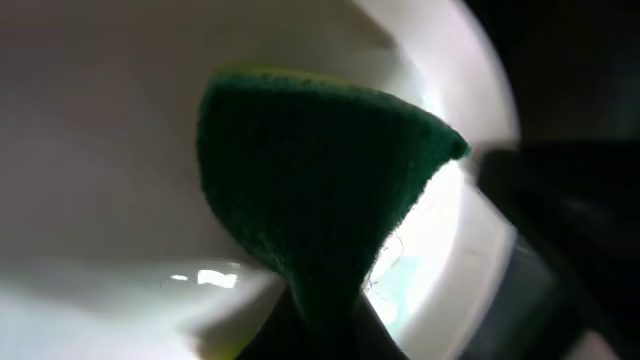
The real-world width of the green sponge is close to 2.2 inches.
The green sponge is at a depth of 2.9 inches.
